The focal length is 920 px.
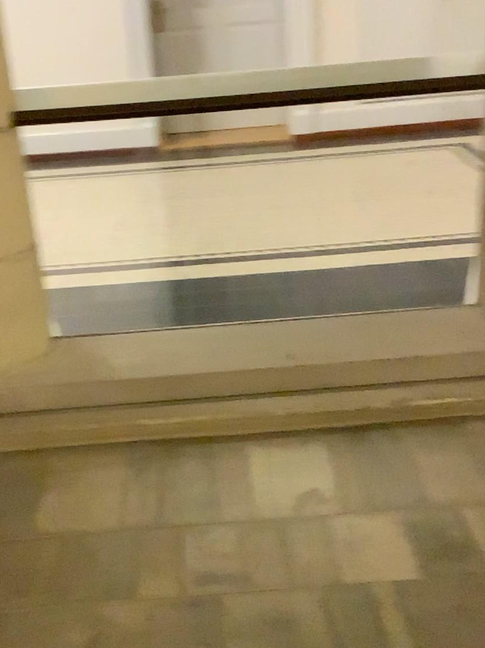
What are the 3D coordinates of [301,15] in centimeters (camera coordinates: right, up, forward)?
(19, 98, 302)

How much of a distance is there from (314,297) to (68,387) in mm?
1440

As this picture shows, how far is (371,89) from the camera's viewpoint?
9.89 ft

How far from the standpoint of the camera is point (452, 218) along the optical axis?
4.55 m

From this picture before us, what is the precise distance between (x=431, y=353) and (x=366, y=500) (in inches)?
30.4

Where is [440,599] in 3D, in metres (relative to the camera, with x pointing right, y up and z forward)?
(0.45, -0.63, 2.08)

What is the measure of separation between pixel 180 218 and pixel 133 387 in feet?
6.57

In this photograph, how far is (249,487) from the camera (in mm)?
2602

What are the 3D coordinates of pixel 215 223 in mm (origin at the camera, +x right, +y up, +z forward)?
(-142, 520, 4823)

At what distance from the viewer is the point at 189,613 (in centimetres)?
209

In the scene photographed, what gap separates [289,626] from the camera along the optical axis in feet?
6.65

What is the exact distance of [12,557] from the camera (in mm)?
2337

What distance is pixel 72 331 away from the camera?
3.68m

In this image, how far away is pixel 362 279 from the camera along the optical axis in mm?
4217

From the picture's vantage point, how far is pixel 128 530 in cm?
242
